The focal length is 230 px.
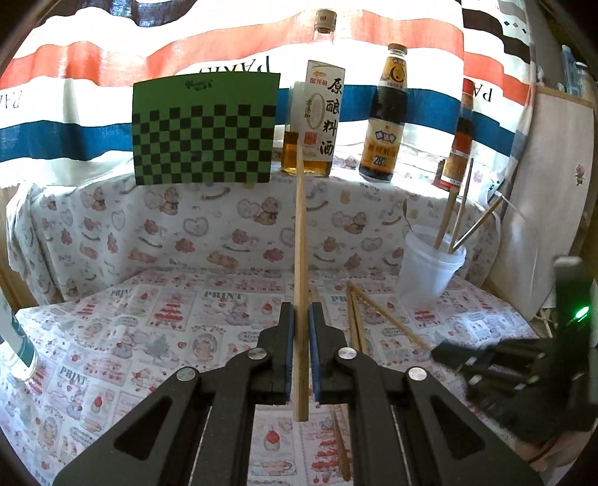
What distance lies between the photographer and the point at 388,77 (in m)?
0.260

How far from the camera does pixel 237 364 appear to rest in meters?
0.070

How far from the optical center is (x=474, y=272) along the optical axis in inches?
17.90

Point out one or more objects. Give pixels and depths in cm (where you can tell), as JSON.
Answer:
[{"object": "patterned cloth", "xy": [150, 337], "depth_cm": 21.2}, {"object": "wooden chopstick", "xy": [300, 239]}, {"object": "green checkered board", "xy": [204, 131], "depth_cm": 21.4}, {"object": "boxed bottle", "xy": [318, 123], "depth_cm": 26.5}, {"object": "translucent plastic cup", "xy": [430, 267], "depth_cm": 26.7}]

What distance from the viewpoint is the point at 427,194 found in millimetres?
338

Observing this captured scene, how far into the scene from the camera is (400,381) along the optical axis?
0.063 m

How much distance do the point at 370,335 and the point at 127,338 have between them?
0.296 meters

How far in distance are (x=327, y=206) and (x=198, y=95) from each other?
0.726ft

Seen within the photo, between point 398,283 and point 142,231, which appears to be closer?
point 142,231

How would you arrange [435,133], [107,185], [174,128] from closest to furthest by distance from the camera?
[174,128] → [107,185] → [435,133]

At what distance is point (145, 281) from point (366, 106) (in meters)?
0.440

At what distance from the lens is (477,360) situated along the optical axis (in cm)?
13.3

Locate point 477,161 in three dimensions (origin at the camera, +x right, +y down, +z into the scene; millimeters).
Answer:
(374, -184, 342)

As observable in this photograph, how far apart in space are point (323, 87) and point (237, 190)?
17.4 cm

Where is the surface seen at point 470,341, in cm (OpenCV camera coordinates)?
(25.4, 13.5, 24.6)

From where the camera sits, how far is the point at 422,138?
292mm

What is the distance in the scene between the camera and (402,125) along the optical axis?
0.299 m

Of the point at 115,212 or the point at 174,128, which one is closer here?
the point at 174,128
